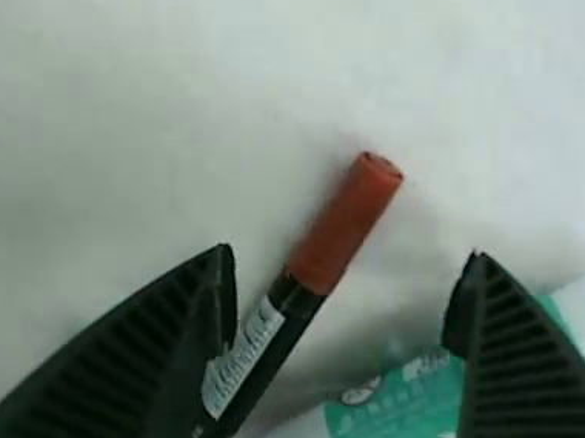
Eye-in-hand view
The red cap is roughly 0.01 meters across.
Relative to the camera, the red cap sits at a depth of 0.14 meters.
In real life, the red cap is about 0.03 meters long.
